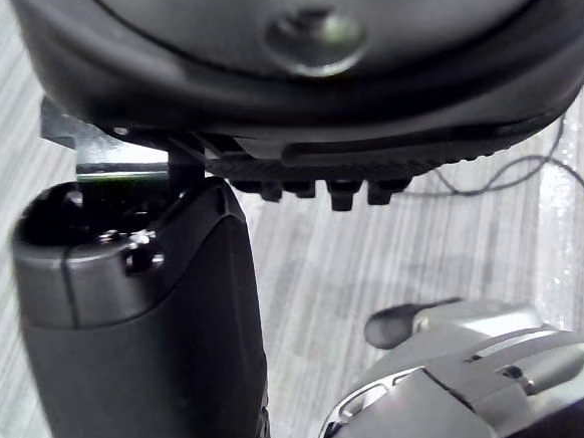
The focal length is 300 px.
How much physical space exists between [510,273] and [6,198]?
48.39 inches

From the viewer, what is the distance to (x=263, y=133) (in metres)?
0.051

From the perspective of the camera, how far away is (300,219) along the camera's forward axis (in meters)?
0.646

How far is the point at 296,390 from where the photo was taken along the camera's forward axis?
60.8cm

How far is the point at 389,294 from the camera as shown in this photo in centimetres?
59.3

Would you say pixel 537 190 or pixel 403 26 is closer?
pixel 403 26

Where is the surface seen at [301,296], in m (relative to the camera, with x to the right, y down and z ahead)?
(0.021, 0.161, 0.628)

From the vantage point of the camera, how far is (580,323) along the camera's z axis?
53.4cm

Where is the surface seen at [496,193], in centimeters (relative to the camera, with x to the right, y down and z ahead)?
(39.3, -4.9, 58.3)

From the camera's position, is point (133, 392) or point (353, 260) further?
point (353, 260)

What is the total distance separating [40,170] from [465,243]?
1.045 meters

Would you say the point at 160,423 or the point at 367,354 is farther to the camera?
the point at 367,354

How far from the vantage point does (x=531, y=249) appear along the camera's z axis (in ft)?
1.835

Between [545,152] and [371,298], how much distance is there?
43.7 cm

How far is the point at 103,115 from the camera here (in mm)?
50

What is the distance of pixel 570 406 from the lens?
0.095 m

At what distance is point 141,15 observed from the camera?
0.040m

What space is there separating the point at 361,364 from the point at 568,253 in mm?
428

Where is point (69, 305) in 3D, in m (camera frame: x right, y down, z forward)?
(-0.033, 0.013, 0.045)

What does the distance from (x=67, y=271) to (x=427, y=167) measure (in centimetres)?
6.9

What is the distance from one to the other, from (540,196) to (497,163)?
96mm
